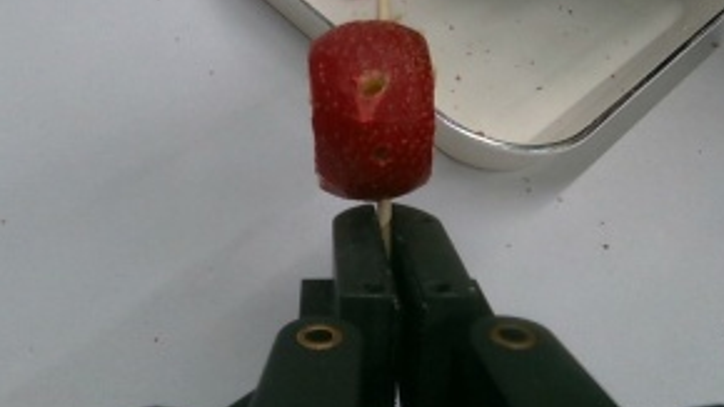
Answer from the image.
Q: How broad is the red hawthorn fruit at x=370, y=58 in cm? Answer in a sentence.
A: The red hawthorn fruit at x=370, y=58 is roughly 1.9cm across.
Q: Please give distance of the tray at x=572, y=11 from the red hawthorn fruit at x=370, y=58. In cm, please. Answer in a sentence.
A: The straight-line distance between the tray at x=572, y=11 and the red hawthorn fruit at x=370, y=58 is 15.4cm.
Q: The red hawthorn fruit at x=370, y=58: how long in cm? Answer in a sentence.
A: The actual length of the red hawthorn fruit at x=370, y=58 is close to 2.8cm.
